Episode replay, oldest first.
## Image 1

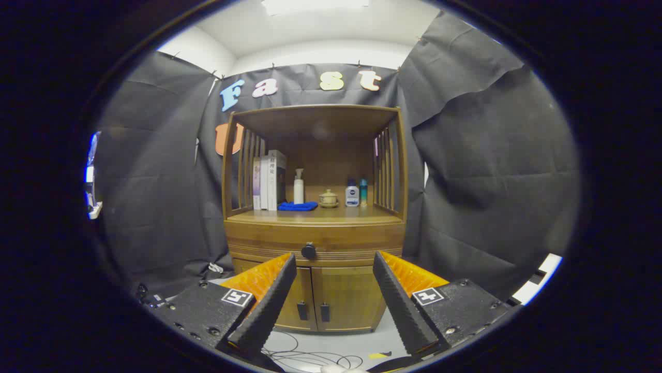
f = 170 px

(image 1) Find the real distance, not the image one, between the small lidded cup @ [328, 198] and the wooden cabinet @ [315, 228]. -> distance from the small lidded cup @ [328, 198] to the wooden cabinet @ [315, 228] is roughly 11.5 inches
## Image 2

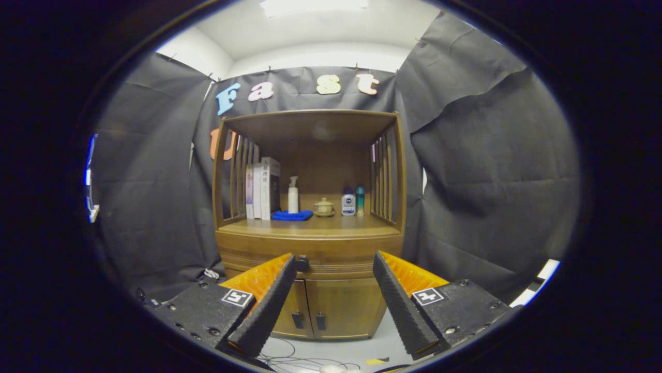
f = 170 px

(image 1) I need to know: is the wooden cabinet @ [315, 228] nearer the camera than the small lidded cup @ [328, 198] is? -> Yes
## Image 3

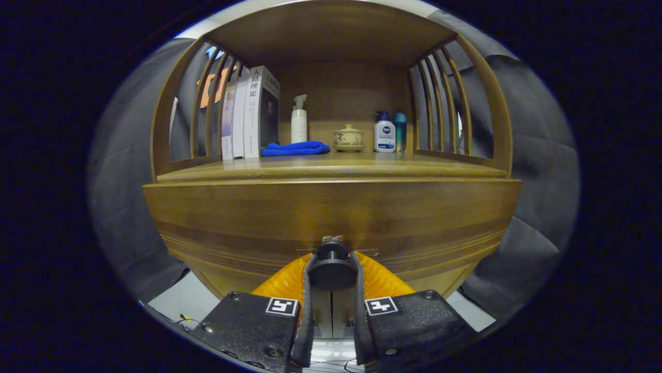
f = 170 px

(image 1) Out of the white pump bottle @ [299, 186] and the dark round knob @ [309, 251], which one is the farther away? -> Of the white pump bottle @ [299, 186] and the dark round knob @ [309, 251], the camera is farther from the white pump bottle.
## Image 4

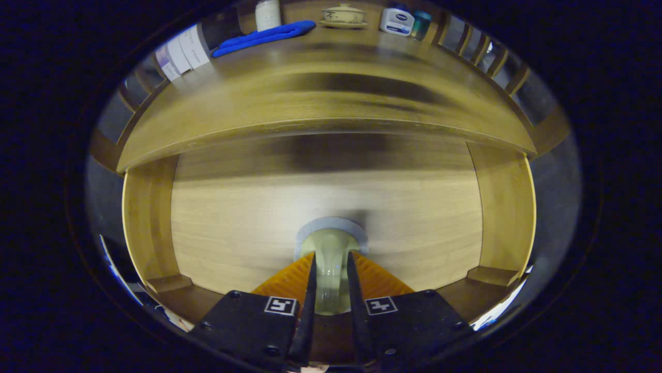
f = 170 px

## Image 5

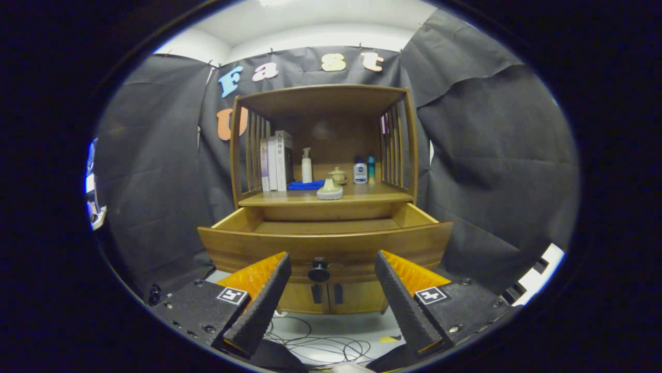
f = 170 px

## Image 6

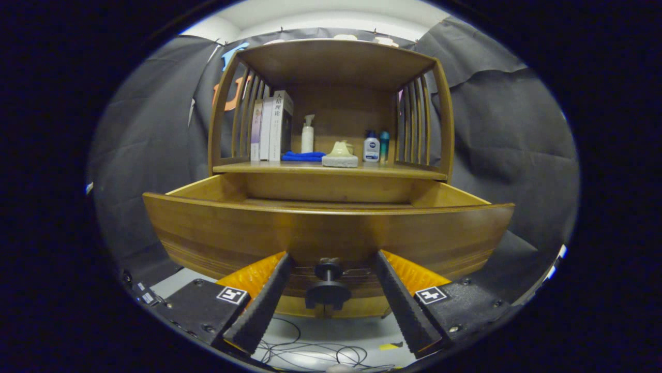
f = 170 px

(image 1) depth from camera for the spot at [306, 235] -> From the lens, the spot at [306, 235] is about 14.4 inches away.
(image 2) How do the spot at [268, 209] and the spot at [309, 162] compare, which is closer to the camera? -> Looking at the spot at [268, 209] and the spot at [309, 162], the camera sits closer to the spot at [268, 209].
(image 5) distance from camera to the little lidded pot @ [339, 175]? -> The photo places the little lidded pot @ [339, 175] at a depth of 27.8 inches.
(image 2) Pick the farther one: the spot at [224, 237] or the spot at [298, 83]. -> Looking at the spot at [224, 237] and the spot at [298, 83], the one further back is the spot at [298, 83].
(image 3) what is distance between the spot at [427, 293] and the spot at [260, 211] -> The vector from the spot at [427, 293] to the spot at [260, 211] has a length of 5.9 inches.
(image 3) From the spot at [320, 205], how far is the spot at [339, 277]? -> The spot at [339, 277] lies at a distance from the spot at [320, 205] of about 2.7 inches.
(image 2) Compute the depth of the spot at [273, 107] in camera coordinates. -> The camera is separated from the spot at [273, 107] by 32.3 inches.
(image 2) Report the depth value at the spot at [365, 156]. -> The distance between the camera and the spot at [365, 156] comes out to 28.8 inches.
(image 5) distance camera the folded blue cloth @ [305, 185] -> The range from the camera to the folded blue cloth @ [305, 185] is 25.6 inches.
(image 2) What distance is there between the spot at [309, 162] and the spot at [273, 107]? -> The distance from the spot at [309, 162] to the spot at [273, 107] is 19.7 inches.
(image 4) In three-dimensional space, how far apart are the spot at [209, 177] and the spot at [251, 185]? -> The distance separating the spot at [209, 177] and the spot at [251, 185] is roughly 3.1 inches.
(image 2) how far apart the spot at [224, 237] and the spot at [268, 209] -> Taking depth into account, the spot at [224, 237] and the spot at [268, 209] are 9.1 inches apart.
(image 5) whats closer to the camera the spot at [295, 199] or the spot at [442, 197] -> The spot at [295, 199] and the spot at [442, 197] differ in depth, and the closer of them is the spot at [295, 199].
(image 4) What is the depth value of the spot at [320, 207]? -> The photo places the spot at [320, 207] at a depth of 7.2 inches.
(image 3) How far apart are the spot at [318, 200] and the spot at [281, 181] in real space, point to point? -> In the real scene, the spot at [318, 200] and the spot at [281, 181] are separated by 1.4 inches, point to point.
